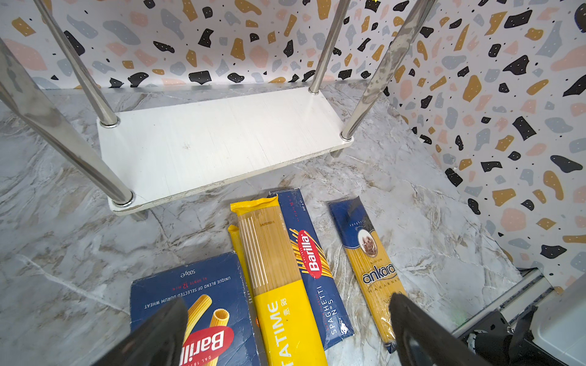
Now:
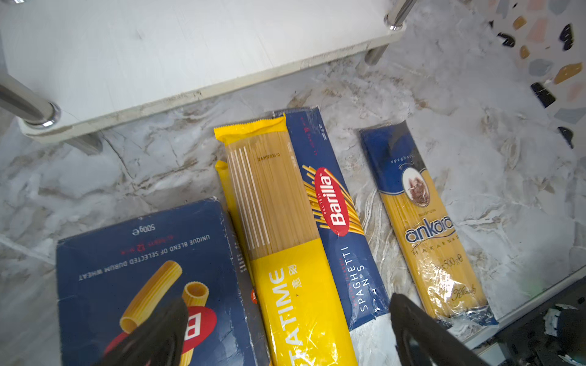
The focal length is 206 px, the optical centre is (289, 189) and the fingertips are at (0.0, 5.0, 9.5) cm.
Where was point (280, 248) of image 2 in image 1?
[275, 286]
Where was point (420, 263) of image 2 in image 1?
[374, 299]
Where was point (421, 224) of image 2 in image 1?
[372, 270]
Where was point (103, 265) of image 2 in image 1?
[160, 298]
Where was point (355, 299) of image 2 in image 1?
[327, 325]
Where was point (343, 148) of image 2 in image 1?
[317, 215]
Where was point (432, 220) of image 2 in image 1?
[380, 267]
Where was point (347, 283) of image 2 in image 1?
[321, 313]
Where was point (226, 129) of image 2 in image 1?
[238, 204]
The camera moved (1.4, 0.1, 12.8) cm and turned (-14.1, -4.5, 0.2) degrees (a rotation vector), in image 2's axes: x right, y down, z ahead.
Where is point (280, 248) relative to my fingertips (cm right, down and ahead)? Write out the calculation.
Match in image 1: (275, 286)
Lens distortion: small, but non-square pixels can throw off triangulation
Estimated depth ≈ 21.8 cm
Right of the camera ≈ -0.9 cm
Down from the camera ≈ 5.8 cm
From the fingertips = (right, down, depth) - fingertips = (-0.9, 5.8, 21.8) - (0.0, 5.0, 9.5) = (-0.9, 0.8, 12.3) cm
If I closed now, would that point be between the fingertips? no
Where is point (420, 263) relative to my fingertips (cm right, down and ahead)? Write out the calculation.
Match in image 1: (374, 299)
Lens distortion: small
Corrected for the turn = (374, 299) rotated by (14.1, 4.5, -0.2) degrees = (385, 243)
Parallax in x = 385 - 420 = -35 px
Pixels from centre = 385 - 289 = 96 px
Depth = (focal length · move right - pixels from centre · move ahead) / parallax = (206 · 1.4 - 96 · 12.8) / (-35) = (288.4 - 1228.8) / (-35) = -940.4 / (-35) = 26.9 cm
Right of the camera ≈ 17.2 cm
Down from the camera ≈ 9.1 cm
From the fingertips = (right, down, depth) - fingertips = (17.2, 9.1, 26.9) - (0.0, 5.0, 9.5) = (17.2, 4.1, 17.4) cm
If I closed now, would that point be between the fingertips? no
